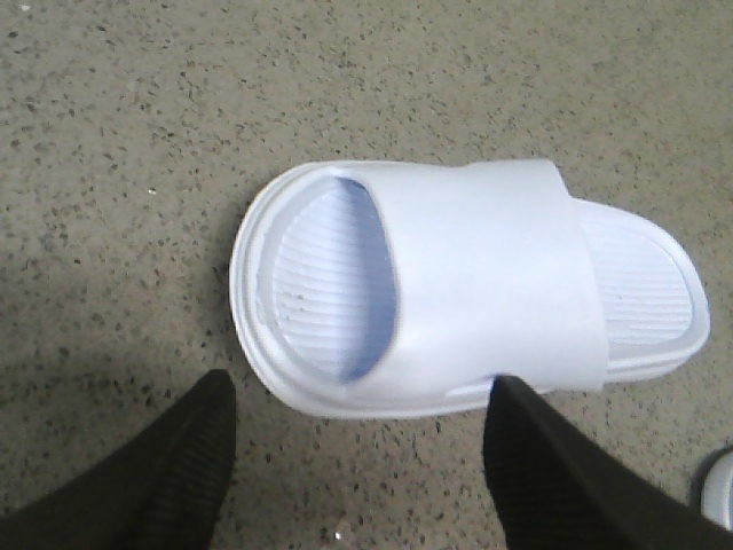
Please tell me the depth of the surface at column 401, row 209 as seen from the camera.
194 mm, roughly.
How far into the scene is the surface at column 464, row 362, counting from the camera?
It's roughly 183 mm from the lens.
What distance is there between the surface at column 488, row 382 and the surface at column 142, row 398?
About 110 mm, straight-line.
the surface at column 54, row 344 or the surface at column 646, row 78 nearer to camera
The surface at column 54, row 344, I think.
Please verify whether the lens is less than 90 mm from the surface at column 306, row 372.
no
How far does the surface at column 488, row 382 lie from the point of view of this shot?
Maybe 188 mm.
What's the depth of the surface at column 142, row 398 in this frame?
I'd estimate 176 mm.
